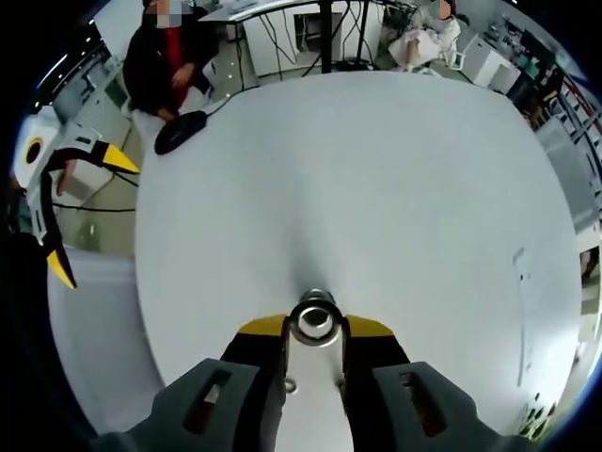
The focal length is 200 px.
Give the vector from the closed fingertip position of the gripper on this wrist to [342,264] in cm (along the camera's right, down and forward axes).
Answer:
(3.2, -2.6, 8.0)

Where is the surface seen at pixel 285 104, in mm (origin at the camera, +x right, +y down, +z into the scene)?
(-37, -206, 280)

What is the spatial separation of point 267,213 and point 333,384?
8.23 inches

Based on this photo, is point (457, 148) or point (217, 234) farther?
point (457, 148)

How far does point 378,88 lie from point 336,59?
1.614 meters

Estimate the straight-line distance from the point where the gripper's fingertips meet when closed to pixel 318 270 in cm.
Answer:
8.2

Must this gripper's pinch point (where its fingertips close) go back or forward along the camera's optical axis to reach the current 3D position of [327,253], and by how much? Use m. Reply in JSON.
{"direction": "forward", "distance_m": 0.084}

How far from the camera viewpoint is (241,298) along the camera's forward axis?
0.200 metres

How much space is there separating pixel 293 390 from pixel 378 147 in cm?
32.2

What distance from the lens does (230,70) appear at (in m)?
0.902

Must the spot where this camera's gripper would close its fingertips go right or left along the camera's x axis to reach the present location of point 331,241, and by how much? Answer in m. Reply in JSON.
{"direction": "right", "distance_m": 0.021}

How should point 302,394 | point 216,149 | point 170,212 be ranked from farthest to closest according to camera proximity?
point 216,149 > point 170,212 > point 302,394

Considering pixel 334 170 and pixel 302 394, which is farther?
pixel 334 170

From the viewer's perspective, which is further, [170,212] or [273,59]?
[273,59]

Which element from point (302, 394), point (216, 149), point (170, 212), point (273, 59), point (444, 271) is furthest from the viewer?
point (273, 59)

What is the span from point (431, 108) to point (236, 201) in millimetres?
379

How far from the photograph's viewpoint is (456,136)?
0.836 feet

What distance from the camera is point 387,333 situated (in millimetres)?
79

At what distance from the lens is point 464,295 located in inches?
7.28

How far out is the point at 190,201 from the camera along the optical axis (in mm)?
237

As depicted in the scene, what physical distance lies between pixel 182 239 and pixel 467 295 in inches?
14.75

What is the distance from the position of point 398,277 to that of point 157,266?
305mm

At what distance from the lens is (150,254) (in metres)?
0.219

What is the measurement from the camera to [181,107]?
62.8 centimetres

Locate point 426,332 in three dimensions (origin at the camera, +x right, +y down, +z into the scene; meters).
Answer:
(0.136, 0.118, 0.177)

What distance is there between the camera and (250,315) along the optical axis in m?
0.194

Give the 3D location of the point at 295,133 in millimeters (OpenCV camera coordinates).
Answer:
(-17, -136, 259)
